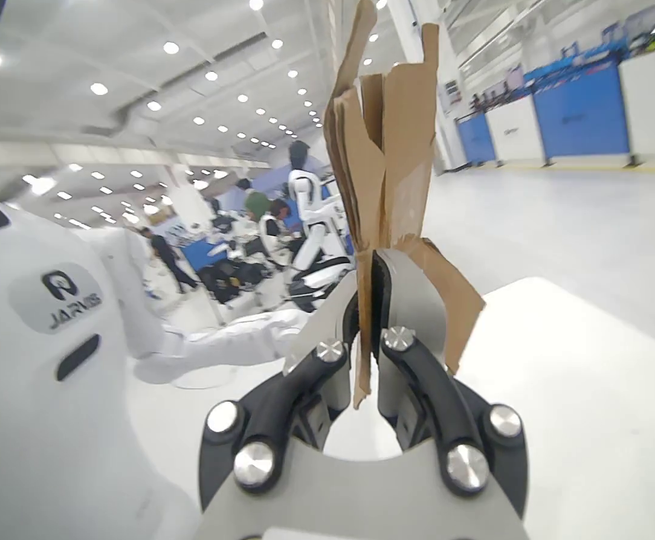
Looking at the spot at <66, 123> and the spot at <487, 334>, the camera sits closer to the spot at <487, 334>.
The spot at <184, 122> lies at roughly 607 cm from the camera.
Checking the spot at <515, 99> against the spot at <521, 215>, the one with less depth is the spot at <521, 215>.
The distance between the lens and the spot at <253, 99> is 639 cm.
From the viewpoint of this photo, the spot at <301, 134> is 688 cm away.
